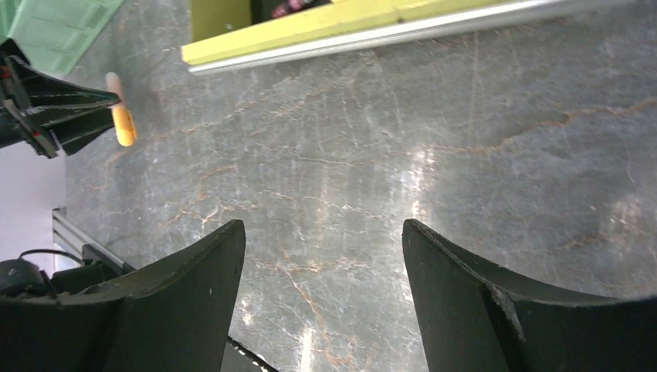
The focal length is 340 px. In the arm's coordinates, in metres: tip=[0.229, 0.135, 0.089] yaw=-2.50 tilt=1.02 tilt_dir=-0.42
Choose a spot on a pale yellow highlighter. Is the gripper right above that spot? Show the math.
Pale yellow highlighter: at (124, 124)
Going straight down, the gripper lands at: (403, 208)
Offset right in the image: about -0.309 m
Offset up in the image: about 0.074 m
Image right, in the arm's axes = (cos(yaw), sin(yaw)) = (cos(-2.50), sin(-2.50)) = (-0.801, -0.598)
Image up, in the arm's axes = (-sin(yaw), cos(yaw)) = (0.598, -0.801)
Move = offset right * image right + offset up * image up = -0.309 * (-0.801, -0.598) + 0.074 * (0.598, -0.801) = (0.292, 0.126) m
Goal = tip + move = (0.229, 0.135) + (0.292, 0.126) = (0.521, 0.261) m
Distance to move = sqrt(0.292^2 + 0.126^2) = 0.318 m
Lined up (within 0.02 m)? 0.318 >= 0.02, so no
